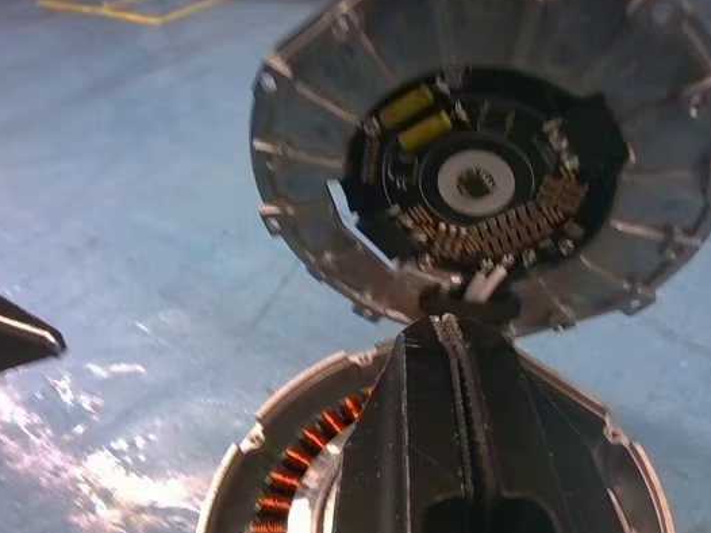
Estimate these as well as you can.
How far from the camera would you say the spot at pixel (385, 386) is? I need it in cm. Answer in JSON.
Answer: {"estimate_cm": 7.7}
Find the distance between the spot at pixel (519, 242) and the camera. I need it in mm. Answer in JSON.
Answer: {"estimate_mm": 116}
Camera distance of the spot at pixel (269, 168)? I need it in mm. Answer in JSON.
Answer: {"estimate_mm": 110}
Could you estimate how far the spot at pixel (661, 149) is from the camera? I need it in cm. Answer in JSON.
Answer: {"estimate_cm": 9.1}
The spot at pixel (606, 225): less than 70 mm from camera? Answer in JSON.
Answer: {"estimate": false}
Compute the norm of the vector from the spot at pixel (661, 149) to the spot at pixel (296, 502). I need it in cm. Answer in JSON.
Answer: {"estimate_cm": 10.8}
